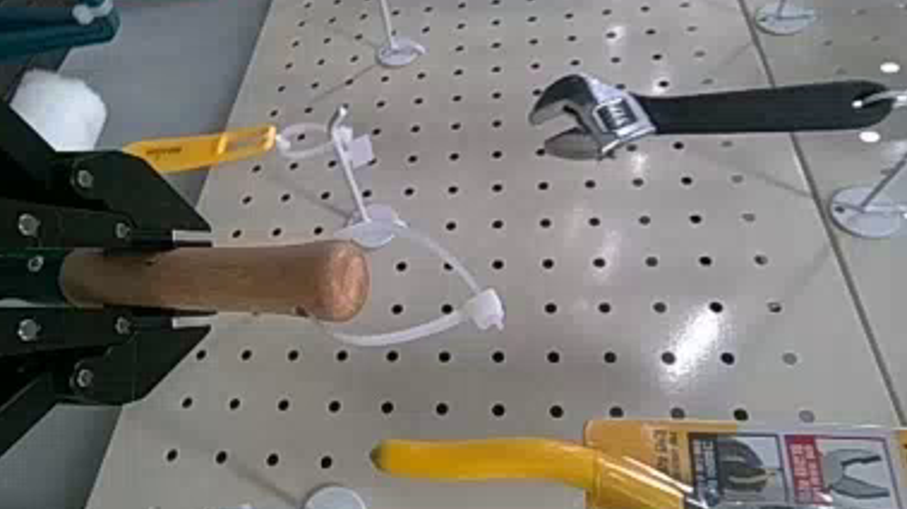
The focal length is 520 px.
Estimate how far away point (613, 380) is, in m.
0.264
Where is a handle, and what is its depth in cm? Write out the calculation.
Location: (814, 106)
Opposite edges: (763, 91), (765, 131)
Apparent size = √((765 - 763)² + (131 - 91)²) = 40 px
Actual size ≈ 1.7 cm
Distance = focal length · actual size / apparent size = 520 · 1.7 / 40 = 22.1 cm
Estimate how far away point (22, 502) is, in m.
0.316
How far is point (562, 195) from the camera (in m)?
0.325
